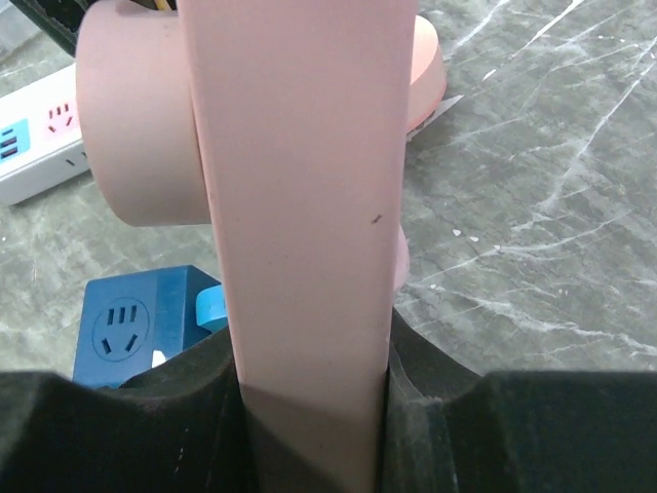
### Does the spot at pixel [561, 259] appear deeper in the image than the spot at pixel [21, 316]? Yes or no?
No.

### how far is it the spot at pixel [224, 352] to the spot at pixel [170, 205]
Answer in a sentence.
A string stretched from the spot at pixel [224, 352] to the spot at pixel [170, 205] would measure 3.7 centimetres.

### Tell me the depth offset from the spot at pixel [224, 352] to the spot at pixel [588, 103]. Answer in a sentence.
Measured from the camera, the spot at pixel [588, 103] sits behind the spot at pixel [224, 352] by 17.7 centimetres.

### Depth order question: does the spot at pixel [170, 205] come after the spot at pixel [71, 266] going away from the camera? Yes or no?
No.

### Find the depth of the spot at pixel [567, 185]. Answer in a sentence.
The spot at pixel [567, 185] is at a depth of 25.3 centimetres.

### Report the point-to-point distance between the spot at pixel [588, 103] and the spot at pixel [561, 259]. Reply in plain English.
Straight-line distance, the spot at pixel [588, 103] to the spot at pixel [561, 259]: 10.6 centimetres.

